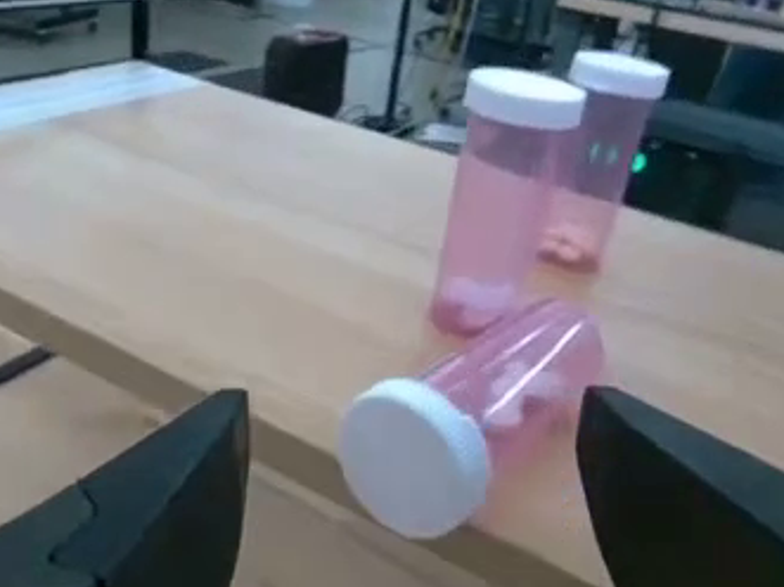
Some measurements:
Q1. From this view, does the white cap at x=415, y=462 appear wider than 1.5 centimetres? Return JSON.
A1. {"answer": true}

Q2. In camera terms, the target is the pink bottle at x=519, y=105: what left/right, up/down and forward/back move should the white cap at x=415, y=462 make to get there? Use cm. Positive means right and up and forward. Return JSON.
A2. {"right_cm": 2.8, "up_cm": 7.2, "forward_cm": 4.6}

